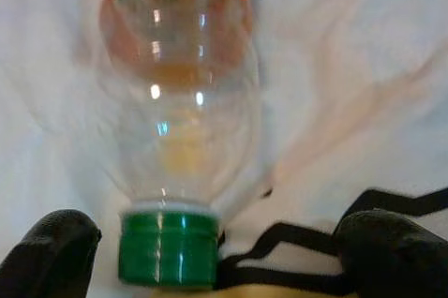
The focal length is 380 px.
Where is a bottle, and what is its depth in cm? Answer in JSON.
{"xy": [178, 74], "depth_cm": 11.5}
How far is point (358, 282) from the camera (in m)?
0.09
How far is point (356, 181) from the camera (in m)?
0.11
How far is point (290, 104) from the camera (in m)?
0.14
